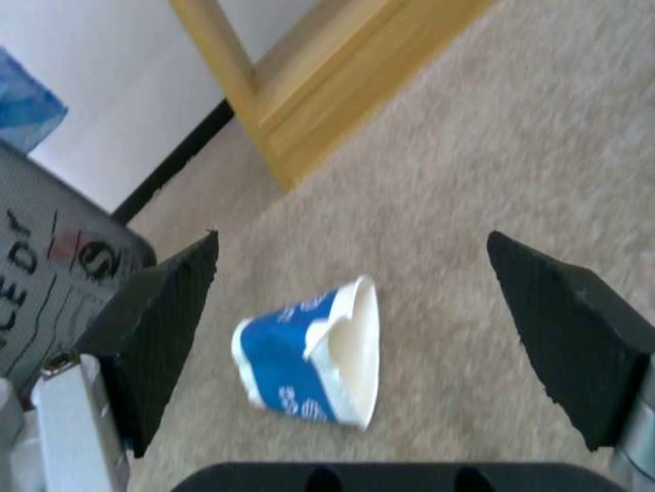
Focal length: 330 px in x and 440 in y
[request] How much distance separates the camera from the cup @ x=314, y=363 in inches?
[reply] 9.6 inches
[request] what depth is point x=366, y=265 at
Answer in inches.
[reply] 13.9 inches
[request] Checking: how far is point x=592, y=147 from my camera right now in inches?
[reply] 10.6 inches
